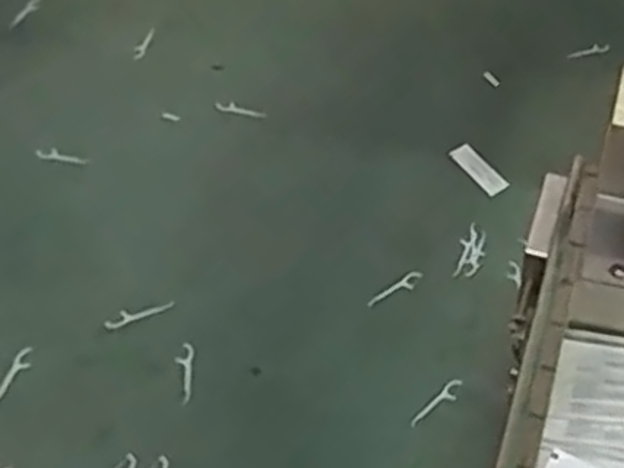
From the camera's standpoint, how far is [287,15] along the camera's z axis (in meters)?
1.481

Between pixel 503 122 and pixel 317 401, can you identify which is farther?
pixel 503 122

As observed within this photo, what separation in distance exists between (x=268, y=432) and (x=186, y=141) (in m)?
0.476

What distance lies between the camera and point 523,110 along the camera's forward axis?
1222 mm

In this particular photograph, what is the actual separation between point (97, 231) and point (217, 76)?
30.4 centimetres

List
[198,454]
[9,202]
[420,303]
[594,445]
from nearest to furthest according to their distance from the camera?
[594,445] → [198,454] → [420,303] → [9,202]

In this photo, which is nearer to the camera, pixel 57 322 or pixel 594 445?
pixel 594 445

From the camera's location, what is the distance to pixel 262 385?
0.977 metres

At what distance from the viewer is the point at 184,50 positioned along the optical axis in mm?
1366

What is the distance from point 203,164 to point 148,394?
34.7 cm

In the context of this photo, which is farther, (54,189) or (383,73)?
(383,73)

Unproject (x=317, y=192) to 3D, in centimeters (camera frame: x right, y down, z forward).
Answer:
(1.2, -5.5, 116.1)

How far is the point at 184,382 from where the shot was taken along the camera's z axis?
0.994 metres

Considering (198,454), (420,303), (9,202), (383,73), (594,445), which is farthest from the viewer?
(383,73)

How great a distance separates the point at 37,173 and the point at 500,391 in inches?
26.58

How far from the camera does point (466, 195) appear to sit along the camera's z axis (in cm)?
114.0

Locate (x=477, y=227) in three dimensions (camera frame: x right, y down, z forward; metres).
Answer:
(0.206, -0.008, 1.088)

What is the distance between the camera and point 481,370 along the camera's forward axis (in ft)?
3.145

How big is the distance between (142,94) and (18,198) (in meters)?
0.223

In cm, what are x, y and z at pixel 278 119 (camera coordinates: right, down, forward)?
(-4.2, -16.3, 127.6)

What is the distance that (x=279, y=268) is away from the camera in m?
1.081

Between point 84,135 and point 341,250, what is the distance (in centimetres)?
41.9

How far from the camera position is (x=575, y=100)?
1.206m
